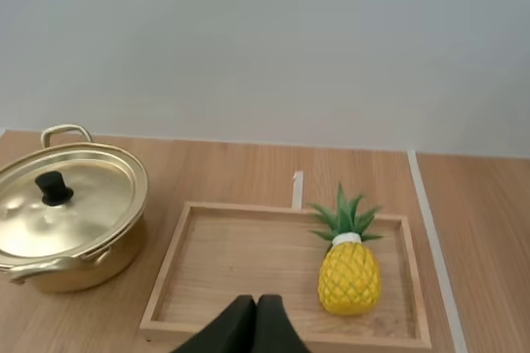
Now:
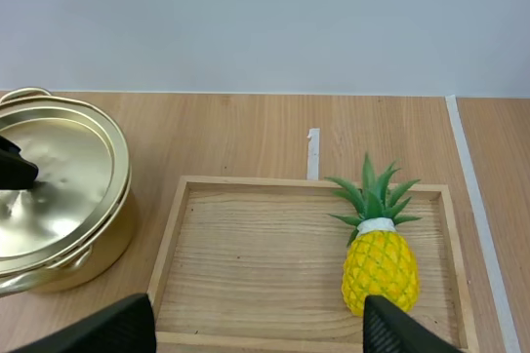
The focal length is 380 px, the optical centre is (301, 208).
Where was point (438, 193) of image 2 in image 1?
[399, 222]
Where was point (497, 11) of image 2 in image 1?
[441, 86]
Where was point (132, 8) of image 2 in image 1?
[156, 69]
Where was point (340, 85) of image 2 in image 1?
[320, 138]
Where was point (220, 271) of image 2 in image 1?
[215, 278]
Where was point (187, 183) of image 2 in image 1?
[191, 207]
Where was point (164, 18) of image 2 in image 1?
[181, 78]
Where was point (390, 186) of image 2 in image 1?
[359, 212]
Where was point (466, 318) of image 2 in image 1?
[420, 316]
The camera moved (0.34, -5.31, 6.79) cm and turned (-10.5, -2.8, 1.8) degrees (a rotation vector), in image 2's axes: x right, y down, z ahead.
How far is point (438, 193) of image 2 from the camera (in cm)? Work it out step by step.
Match in image 1: (399, 222)
Lens distortion: small
Corrected for the turn = (399, 222) rotated by (10.5, 2.8, -1.8) degrees = (420, 148)
Disparity in y = 148 - 193 = -45 px
Pixels from centre = 148 - 208 = -60 px
Depth = (focal length * move down - pixels from centre * move ahead) / disparity = (380 * (-5.31) - (-60) * 6.79) / (-45) = (-2017.8 - (-407.4)) / (-45) = -1610.4 / (-45) = 35.8 cm
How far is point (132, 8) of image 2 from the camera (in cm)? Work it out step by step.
Match in image 1: (156, 69)
Lens distortion: small
Corrected for the turn = (156, 69) rotated by (10.5, 2.8, -1.8) degrees = (160, -8)
Disparity in x = 160 - 132 = 28 px
Pixels from centre = 160 - 301 = -141 px
Depth = (focal length * move right - pixels from centre * move ahead) / disparity = (380 * 0.34 - (-141) * 6.79) / 28 = (129.2 - (-957.39)) / 28 = 1086.59 / 28 = 38.8 cm
